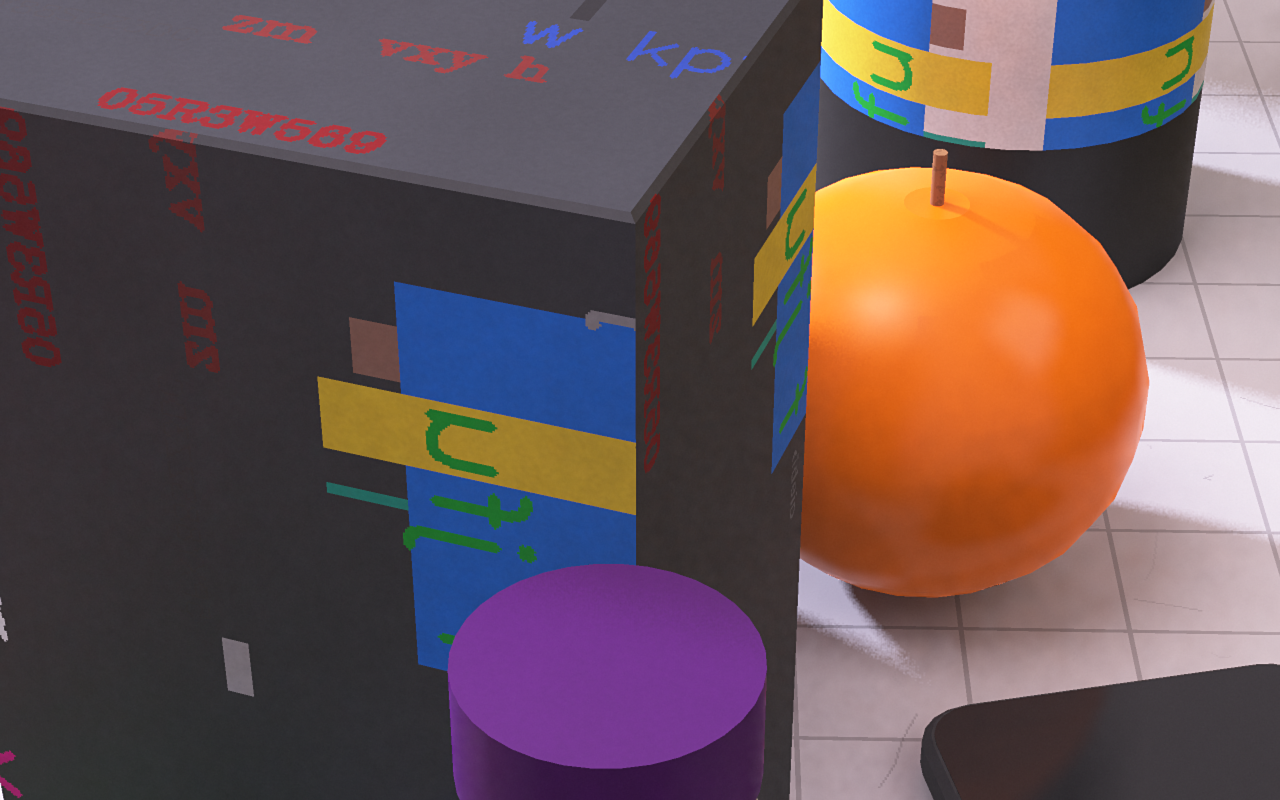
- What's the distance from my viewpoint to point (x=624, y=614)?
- 24.6 centimeters
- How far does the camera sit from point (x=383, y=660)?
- 30.5 centimeters
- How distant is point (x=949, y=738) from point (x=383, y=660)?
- 15.7 centimeters
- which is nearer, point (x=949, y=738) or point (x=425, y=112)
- point (x=425, y=112)
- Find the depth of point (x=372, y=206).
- 26.9 centimeters
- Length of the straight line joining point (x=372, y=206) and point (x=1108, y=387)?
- 20.8 centimeters
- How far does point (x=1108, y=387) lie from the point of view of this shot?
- 44.5 centimeters
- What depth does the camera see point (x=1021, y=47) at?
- 53.0 centimeters
